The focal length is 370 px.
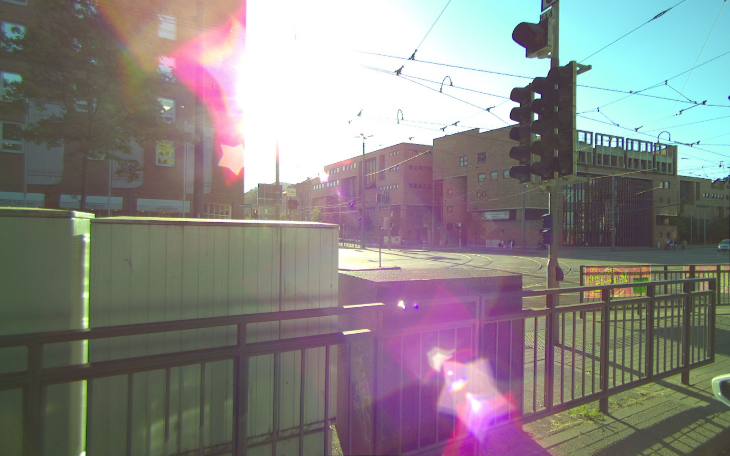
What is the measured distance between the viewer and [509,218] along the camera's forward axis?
210 feet

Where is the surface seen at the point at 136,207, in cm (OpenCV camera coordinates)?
(-1494, -143, 2418)

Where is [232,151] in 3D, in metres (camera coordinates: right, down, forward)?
(-9.85, -5.54, 27.30)

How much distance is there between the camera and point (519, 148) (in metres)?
5.30

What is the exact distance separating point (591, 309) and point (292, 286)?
7.60 m

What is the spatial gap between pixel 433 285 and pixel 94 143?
425 inches

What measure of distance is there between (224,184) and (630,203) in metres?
70.4

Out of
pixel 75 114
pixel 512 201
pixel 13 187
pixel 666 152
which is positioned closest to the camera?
pixel 75 114

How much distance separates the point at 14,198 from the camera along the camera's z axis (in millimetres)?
21208

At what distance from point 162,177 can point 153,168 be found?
74 centimetres

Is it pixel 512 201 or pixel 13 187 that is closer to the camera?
pixel 13 187

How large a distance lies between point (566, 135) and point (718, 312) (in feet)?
19.2

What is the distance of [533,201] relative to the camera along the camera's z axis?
6238 cm

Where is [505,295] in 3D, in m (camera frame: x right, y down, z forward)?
(3.58, 1.62, 9.74)

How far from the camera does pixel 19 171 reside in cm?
2160

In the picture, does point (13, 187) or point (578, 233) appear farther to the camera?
point (578, 233)

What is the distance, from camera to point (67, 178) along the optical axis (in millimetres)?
22664

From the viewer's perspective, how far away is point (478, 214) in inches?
2501

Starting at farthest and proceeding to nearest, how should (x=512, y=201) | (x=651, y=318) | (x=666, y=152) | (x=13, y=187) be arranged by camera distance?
1. (x=666, y=152)
2. (x=512, y=201)
3. (x=13, y=187)
4. (x=651, y=318)

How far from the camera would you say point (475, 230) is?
62.9 meters

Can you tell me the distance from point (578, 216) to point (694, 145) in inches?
2115

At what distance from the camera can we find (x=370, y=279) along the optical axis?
12994mm

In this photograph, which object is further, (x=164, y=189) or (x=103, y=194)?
(x=164, y=189)
